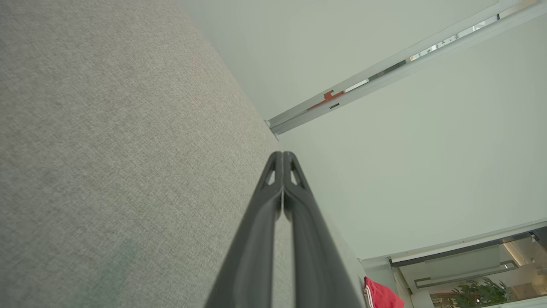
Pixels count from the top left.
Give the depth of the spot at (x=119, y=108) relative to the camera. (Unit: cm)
17.5 cm
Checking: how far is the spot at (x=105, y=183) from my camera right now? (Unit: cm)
14.5 cm
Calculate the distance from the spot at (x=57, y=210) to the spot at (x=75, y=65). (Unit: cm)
11.4 cm
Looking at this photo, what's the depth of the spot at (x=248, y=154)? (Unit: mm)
315 mm
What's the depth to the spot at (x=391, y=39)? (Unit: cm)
61.0 cm
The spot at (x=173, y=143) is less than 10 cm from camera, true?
No
